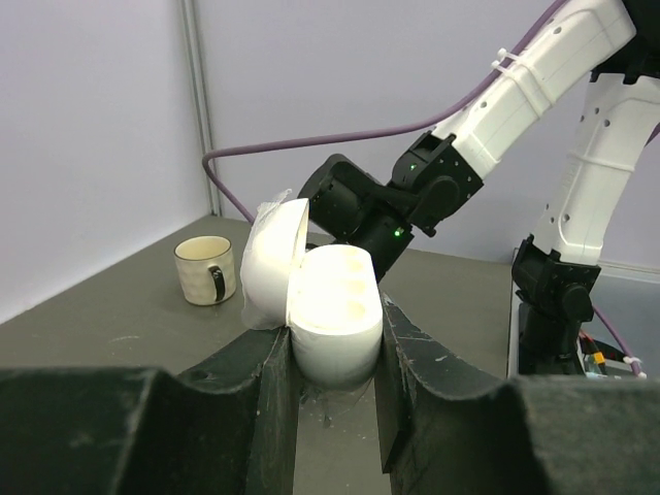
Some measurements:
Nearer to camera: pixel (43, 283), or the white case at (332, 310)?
The white case at (332, 310).
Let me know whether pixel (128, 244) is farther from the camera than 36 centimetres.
Yes.
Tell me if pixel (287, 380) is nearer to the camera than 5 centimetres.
No.
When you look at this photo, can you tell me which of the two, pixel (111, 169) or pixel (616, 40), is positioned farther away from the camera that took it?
Pixel (111, 169).
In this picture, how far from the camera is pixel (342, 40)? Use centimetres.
77.3 centimetres.
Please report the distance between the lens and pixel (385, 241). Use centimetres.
39.4 centimetres.
